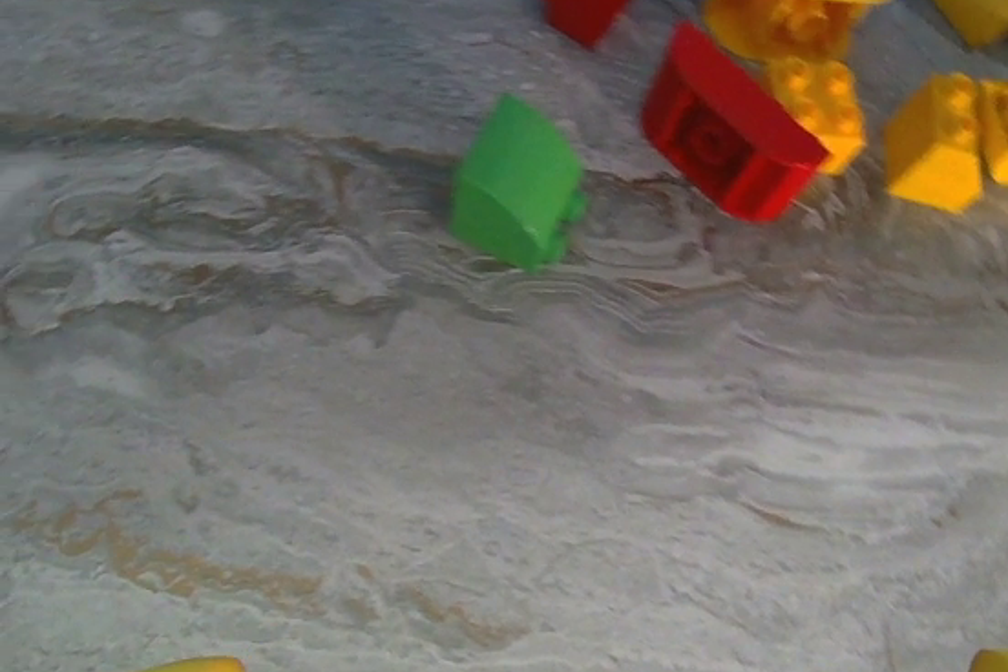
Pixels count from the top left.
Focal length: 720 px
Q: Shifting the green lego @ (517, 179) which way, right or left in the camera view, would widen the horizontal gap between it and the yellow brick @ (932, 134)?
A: left
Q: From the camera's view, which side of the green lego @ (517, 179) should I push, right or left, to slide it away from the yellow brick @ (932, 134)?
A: right
